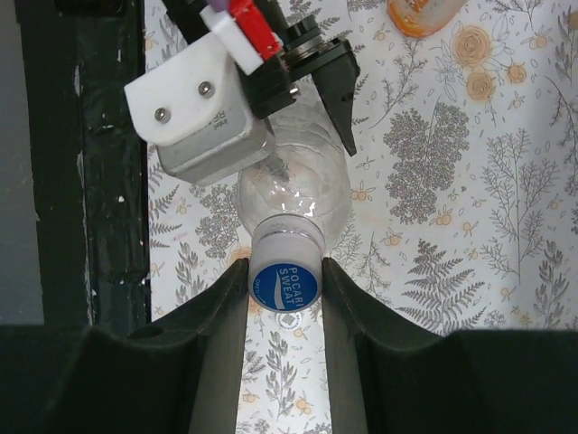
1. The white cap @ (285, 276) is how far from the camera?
Around 0.133 m.
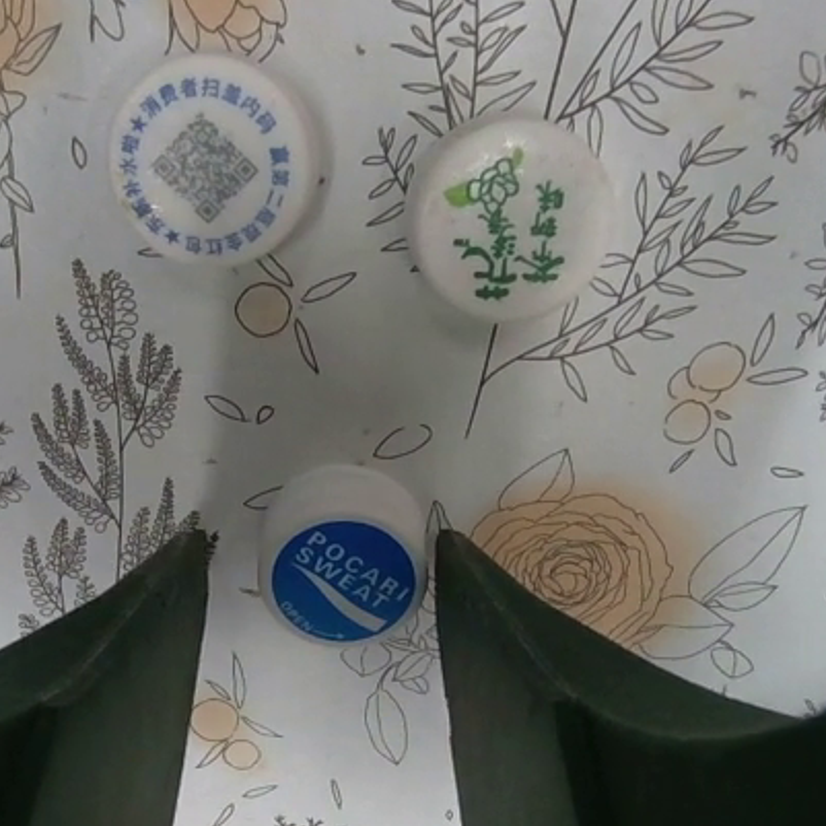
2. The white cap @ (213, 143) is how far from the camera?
Around 0.112 m.
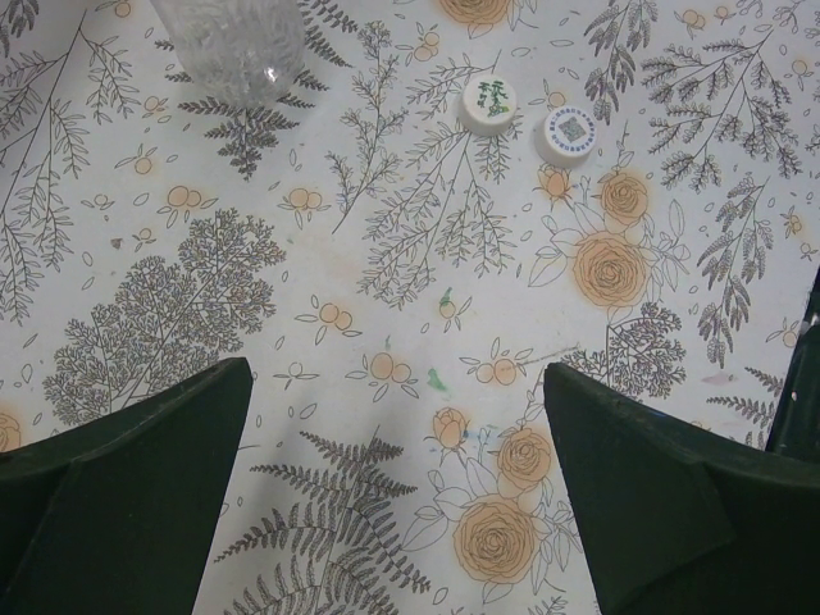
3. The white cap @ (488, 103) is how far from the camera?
Around 0.257 m.
